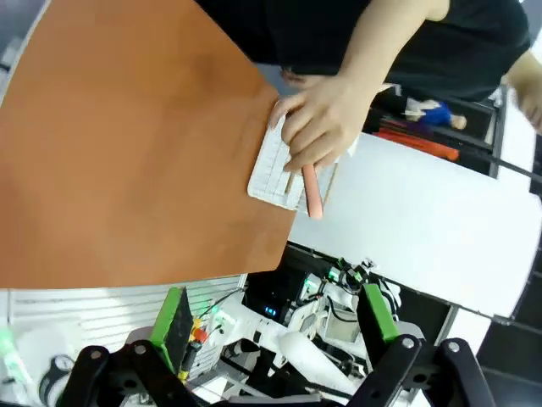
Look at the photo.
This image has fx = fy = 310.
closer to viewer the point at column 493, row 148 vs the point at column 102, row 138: The point at column 102, row 138
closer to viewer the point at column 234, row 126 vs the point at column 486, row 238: The point at column 234, row 126
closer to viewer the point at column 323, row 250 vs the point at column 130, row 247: The point at column 130, row 247
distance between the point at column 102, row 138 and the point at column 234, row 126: 371 mm
